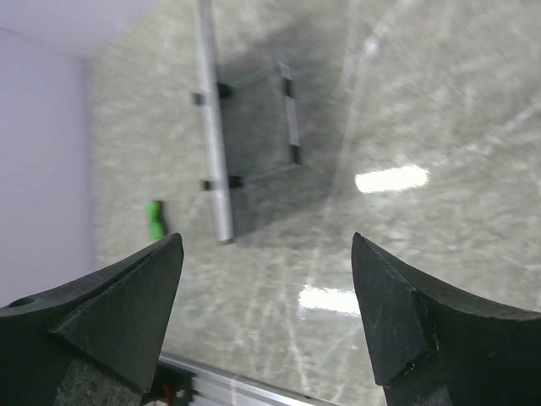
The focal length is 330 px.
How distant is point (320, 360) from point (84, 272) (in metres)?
0.661

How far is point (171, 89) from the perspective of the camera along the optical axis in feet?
2.073

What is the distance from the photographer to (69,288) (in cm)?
8.7

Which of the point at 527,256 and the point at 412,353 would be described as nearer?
the point at 412,353

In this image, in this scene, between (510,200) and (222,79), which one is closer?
(510,200)

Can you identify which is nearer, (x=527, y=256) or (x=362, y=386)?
(x=527, y=256)

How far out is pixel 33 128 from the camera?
0.770 metres

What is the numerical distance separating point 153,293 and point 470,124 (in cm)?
33.6

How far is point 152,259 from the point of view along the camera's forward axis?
0.114m

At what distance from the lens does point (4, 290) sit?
698 mm

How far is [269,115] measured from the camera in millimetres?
484

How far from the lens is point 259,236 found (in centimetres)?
49.4

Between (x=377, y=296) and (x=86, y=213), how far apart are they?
892 millimetres

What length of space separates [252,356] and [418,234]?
31.0 centimetres

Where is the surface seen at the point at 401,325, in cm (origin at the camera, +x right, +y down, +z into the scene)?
(3.3, 3.3, 8.7)

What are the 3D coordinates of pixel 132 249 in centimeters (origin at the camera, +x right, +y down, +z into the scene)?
(-31.2, 10.3, 71.2)

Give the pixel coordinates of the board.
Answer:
(216, 152)

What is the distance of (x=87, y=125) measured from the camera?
0.856m
